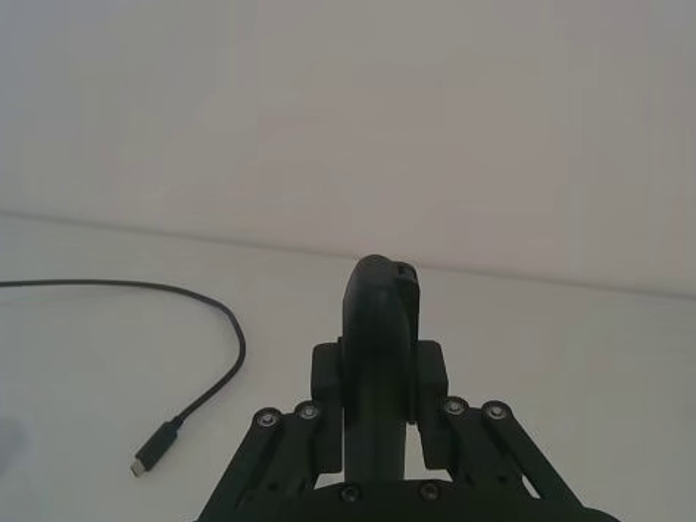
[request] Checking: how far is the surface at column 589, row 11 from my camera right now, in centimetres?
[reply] 43.8 cm
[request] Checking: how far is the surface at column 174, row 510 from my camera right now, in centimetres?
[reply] 27.9 cm
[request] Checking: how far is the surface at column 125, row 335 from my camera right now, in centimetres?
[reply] 40.7 cm
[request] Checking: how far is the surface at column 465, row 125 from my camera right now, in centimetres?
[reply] 49.9 cm
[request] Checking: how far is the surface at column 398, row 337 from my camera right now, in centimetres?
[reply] 15.4 cm
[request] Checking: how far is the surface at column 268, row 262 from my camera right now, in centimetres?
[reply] 51.6 cm
